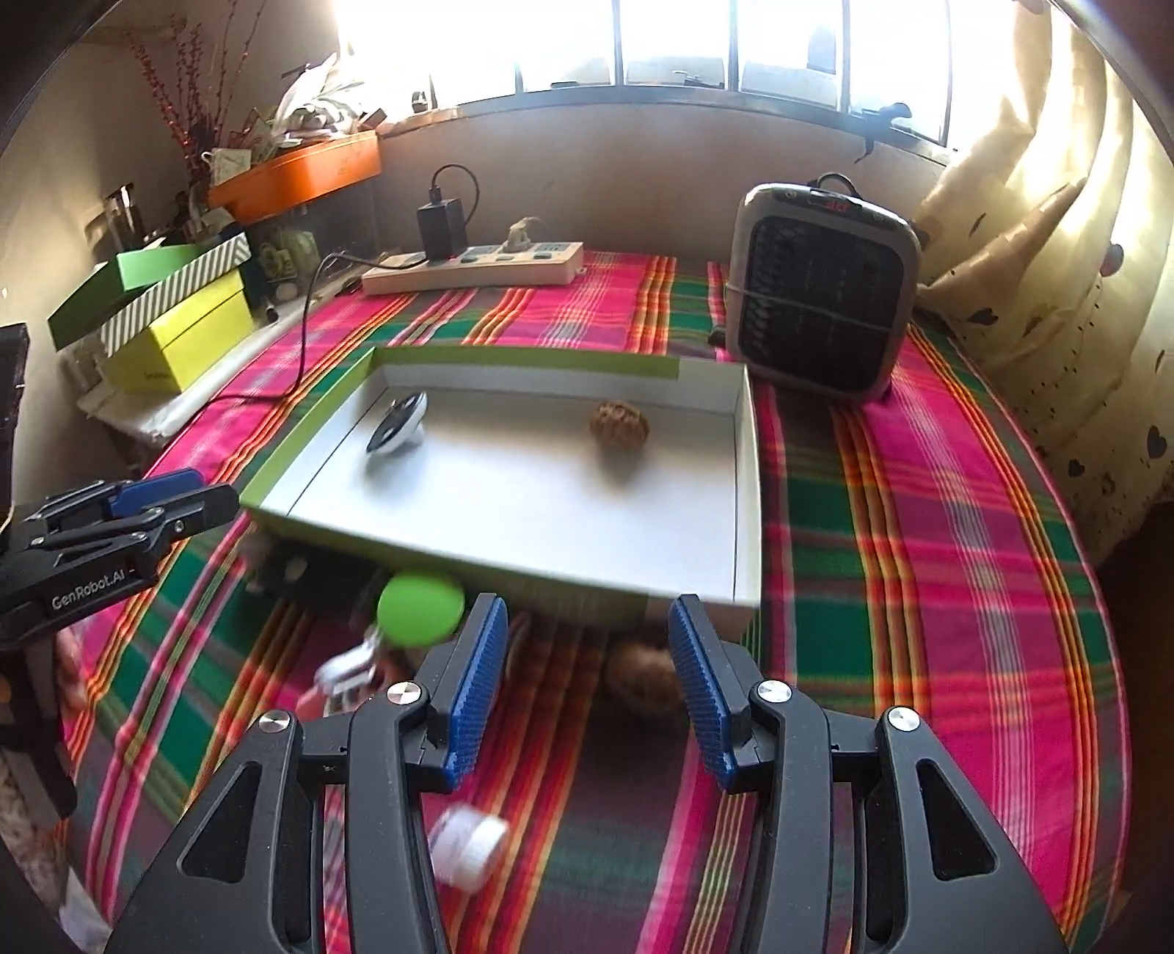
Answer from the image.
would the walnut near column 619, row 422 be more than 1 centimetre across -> Yes.
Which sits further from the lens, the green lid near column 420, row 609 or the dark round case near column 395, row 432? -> The dark round case.
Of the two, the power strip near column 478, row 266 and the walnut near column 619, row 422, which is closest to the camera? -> The walnut.
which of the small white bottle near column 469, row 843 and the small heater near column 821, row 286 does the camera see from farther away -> The small heater.
